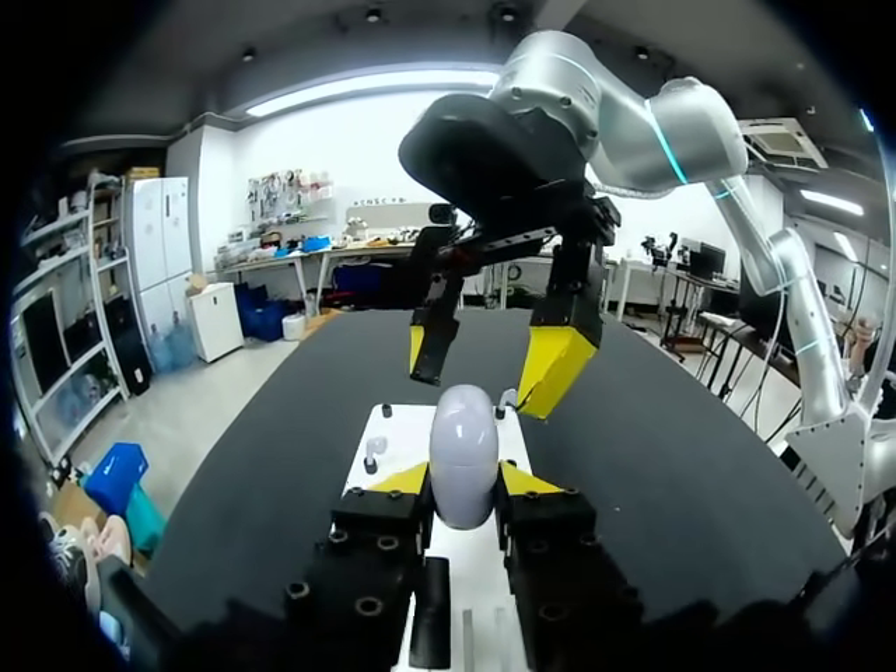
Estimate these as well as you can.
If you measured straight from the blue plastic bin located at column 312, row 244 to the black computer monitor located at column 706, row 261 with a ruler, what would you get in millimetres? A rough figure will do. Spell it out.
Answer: three thousand seven hundred forty-eight millimetres
